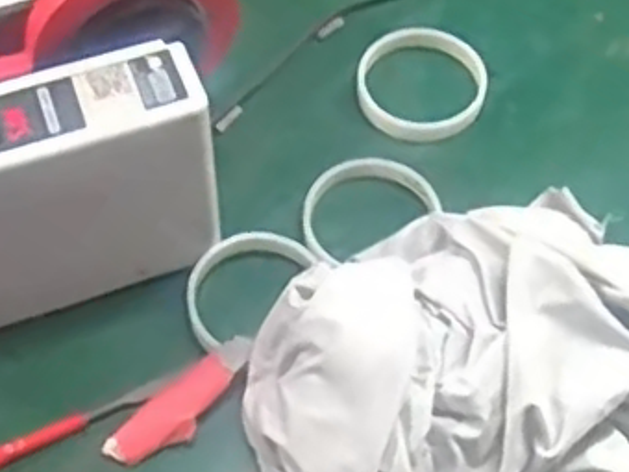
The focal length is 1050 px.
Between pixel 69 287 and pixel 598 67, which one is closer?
pixel 69 287

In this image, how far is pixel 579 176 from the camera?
2.193ft

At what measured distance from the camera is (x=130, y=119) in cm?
51.7

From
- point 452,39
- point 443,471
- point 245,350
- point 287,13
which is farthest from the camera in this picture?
point 287,13

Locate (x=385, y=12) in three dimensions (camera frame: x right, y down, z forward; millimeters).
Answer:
(50, -157, 736)

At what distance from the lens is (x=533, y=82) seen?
27.89 inches

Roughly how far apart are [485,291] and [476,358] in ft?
0.129

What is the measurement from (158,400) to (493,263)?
0.197 m

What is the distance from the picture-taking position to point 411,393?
522mm

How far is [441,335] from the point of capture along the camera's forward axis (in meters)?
0.539

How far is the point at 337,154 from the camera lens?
678 millimetres

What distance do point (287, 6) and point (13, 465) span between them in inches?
15.49

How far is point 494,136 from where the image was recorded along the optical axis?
2.255 ft

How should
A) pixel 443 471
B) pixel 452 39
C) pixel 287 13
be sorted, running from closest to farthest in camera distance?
pixel 443 471 → pixel 452 39 → pixel 287 13

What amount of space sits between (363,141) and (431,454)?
23.0 centimetres

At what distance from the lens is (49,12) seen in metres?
0.528

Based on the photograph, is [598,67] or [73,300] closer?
[73,300]

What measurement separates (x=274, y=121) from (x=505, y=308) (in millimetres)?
218

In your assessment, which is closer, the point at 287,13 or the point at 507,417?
the point at 507,417

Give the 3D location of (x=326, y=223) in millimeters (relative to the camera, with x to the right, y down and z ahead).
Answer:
(7, -8, 645)

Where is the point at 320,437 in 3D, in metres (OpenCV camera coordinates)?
(0.003, 0.100, 0.521)

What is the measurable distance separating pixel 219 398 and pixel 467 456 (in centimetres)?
13.7

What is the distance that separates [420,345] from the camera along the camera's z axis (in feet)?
1.753
